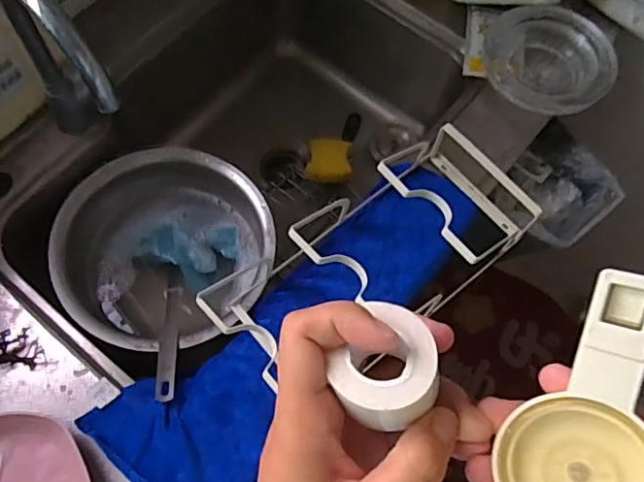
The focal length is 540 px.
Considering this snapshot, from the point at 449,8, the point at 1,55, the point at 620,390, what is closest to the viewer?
the point at 620,390

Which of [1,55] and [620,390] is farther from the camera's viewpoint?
[1,55]

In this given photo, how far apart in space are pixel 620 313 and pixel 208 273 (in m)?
0.65

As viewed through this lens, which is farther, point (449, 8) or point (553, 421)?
point (449, 8)

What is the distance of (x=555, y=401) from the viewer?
220 mm

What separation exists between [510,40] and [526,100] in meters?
0.11

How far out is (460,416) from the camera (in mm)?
235

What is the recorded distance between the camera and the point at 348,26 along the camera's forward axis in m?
0.94

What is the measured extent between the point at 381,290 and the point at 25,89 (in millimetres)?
526

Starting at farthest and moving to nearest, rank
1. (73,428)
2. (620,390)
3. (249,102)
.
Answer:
1. (249,102)
2. (73,428)
3. (620,390)

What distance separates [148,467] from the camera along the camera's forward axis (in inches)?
21.70

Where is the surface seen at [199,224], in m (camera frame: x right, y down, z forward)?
(-0.188, -0.023, 0.814)

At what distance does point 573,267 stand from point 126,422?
1270 mm

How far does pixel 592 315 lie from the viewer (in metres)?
0.22

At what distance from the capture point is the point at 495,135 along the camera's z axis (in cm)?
78.5

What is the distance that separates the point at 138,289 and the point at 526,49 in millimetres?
673

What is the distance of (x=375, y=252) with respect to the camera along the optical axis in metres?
0.68

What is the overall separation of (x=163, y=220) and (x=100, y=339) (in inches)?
8.98

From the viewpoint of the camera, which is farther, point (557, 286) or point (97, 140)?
point (557, 286)

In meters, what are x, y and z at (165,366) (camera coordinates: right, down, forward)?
(-0.186, 0.149, 0.620)

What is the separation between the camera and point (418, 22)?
870 mm

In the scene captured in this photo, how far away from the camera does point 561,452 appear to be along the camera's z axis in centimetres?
21.8

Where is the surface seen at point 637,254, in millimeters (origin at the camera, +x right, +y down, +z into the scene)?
(755, 38, 1352)
